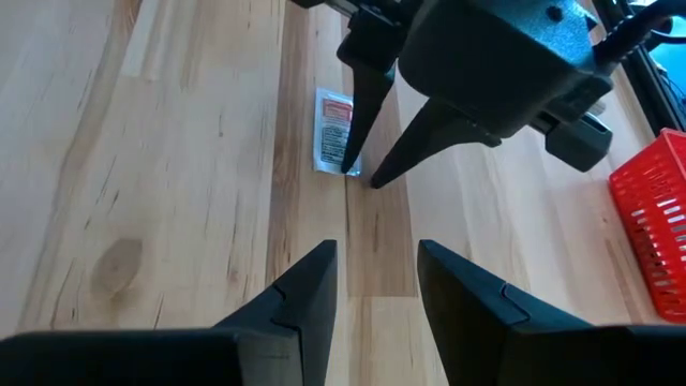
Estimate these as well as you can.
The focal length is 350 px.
(1) Distance between pixel (50, 255) and pixel (445, 50) please
Measure in centimeters.
Solution: Close to 18.9 cm.
(2) Could you estimate how far pixel (124, 262) is from the camera (centimeters)?
Solution: Depth: 16.4 cm.
(3) Determine whether pixel (445, 50) or pixel (50, 255) is closer to the camera.
Solution: It looks like pixel (445, 50) is nearer.
(4) What's the distance to pixel (225, 137) from the camera position (centimeters)?
Solution: Somewhere near 19.9 cm.
(5) How far is pixel (393, 207) away from pixel (256, 291) (centimeters)?
Solution: Approximately 9.7 cm.
(6) Please report the distance between the lens and pixel (393, 207). Measure in centimeters.
Solution: Maybe 22.2 cm.
(7) From where this photo was taken, how far away is pixel (125, 85) (centimeters)?
Solution: 18.9 cm or so.
(8) Where along the depth axis is pixel (256, 291), counting from the camera (centimeters)?
Solution: 18.0 cm from the camera.
